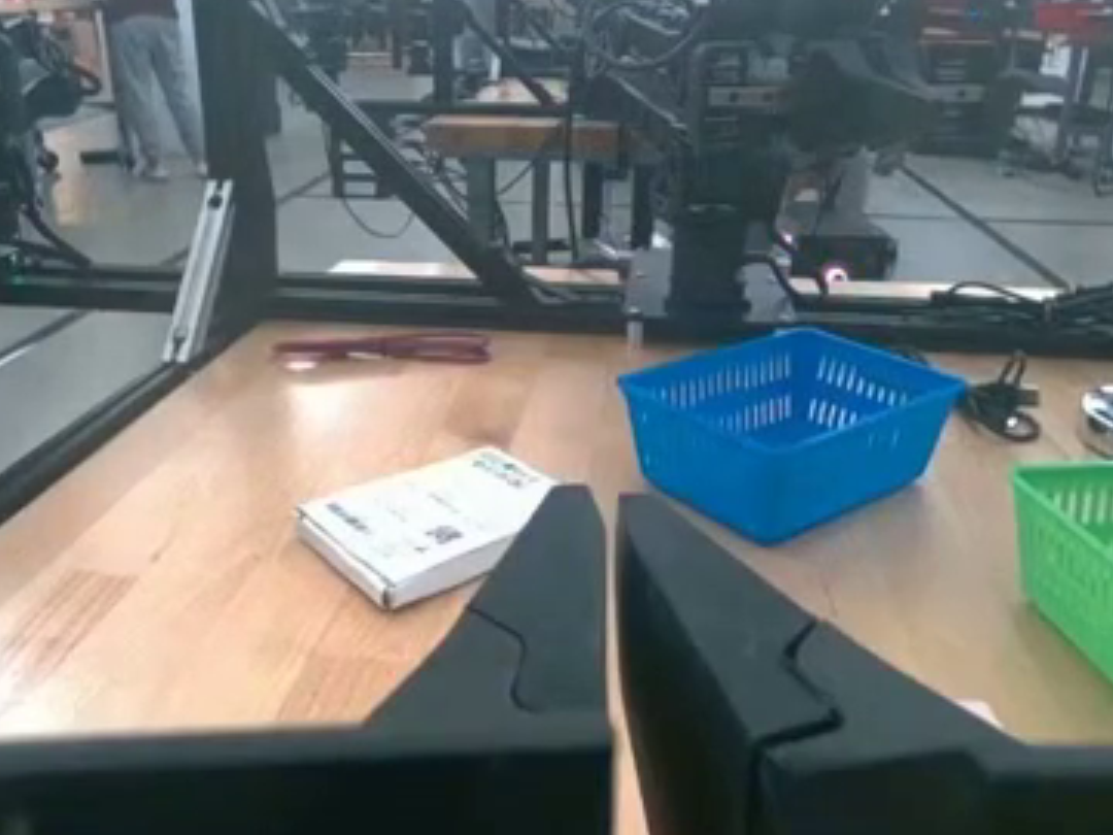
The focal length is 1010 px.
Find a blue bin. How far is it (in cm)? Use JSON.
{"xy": [762, 462], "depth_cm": 45.2}
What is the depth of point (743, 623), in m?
0.074
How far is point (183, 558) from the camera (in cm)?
45.7
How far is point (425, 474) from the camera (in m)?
0.507
